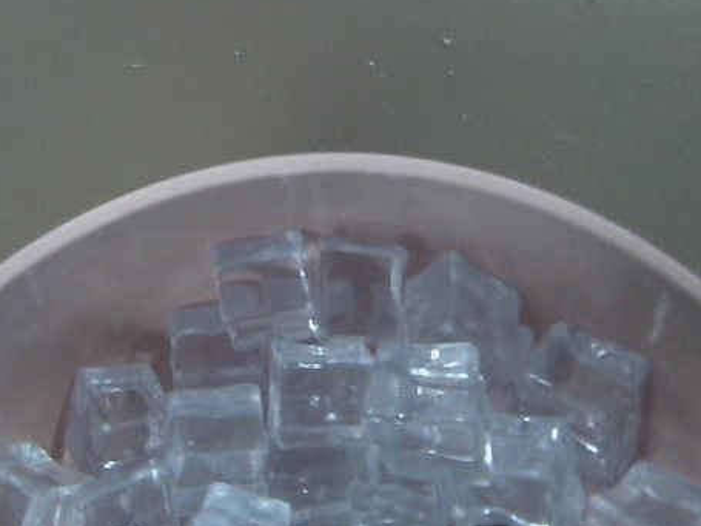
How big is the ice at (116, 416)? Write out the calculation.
Physical span: about 2.6 cm
Opposite edges: (116, 366), (116, 471)
Apparent span = 471 - 366 = 105 px
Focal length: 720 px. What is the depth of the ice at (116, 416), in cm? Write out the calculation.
Distance from the camera = focal length * physical span / apparent span = 720 * 2.6 / 105 = 17.8 cm
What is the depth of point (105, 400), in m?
0.181
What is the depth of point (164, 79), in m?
0.229
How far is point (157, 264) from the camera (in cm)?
16.3
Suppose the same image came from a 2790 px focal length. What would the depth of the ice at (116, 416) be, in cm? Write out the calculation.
Distance from the camera = focal length * physical span / apparent span = 2790 * 2.6 / 105 = 69.1 cm
